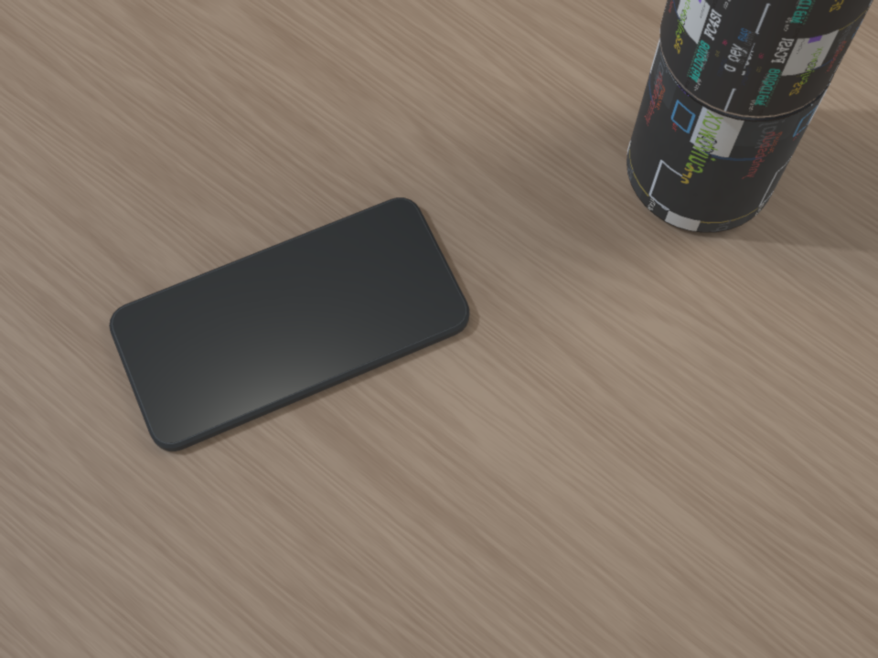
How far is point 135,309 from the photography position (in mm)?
588

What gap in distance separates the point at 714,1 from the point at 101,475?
0.331 metres

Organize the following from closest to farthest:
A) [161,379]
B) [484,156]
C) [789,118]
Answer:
1. [789,118]
2. [161,379]
3. [484,156]

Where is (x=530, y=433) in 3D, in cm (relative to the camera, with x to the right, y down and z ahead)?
(4.2, 4.8, 57.5)

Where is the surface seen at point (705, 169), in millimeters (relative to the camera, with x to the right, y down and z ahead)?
(118, -71, 558)

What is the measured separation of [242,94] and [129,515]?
222mm

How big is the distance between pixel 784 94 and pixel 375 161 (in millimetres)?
215

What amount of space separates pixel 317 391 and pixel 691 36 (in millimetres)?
228

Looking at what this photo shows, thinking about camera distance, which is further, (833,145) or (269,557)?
(833,145)

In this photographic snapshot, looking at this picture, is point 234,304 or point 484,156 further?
point 484,156

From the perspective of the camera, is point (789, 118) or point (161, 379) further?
point (161, 379)

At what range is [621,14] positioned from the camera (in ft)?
2.178

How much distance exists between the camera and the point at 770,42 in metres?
0.461

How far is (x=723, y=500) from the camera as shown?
0.564 metres

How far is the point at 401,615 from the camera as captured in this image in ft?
1.783

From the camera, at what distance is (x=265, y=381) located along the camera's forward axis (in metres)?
0.575

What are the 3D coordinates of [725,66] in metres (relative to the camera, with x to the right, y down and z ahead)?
(0.110, -0.101, 0.483)

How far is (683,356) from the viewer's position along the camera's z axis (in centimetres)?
59.0

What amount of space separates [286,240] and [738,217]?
0.216 m

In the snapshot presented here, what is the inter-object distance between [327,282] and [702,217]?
180 millimetres

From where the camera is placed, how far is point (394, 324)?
0.586 metres

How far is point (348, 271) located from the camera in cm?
59.6

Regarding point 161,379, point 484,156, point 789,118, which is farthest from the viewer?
point 484,156
